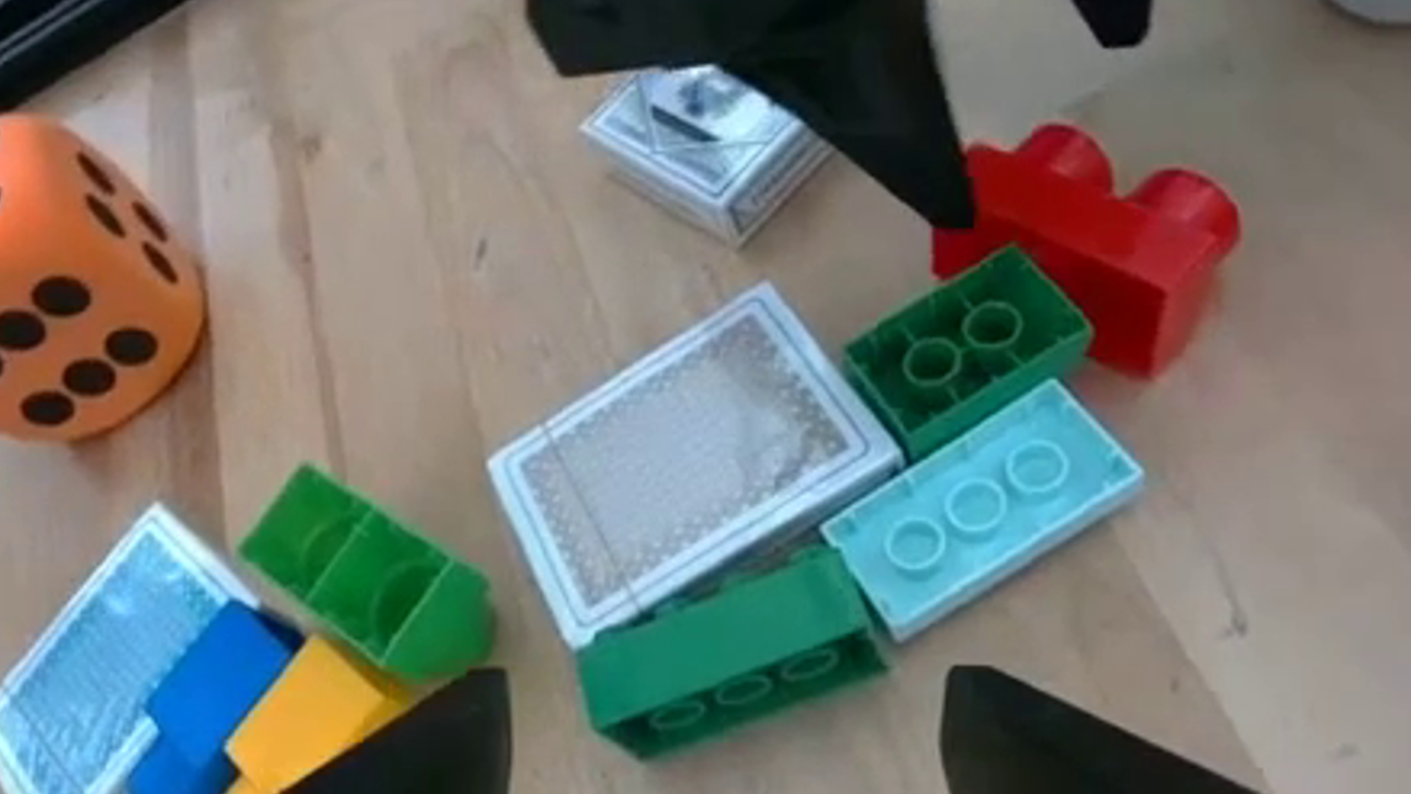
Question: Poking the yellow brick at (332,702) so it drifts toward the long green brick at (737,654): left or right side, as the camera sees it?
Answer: left

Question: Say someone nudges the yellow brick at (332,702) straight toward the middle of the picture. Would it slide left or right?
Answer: right

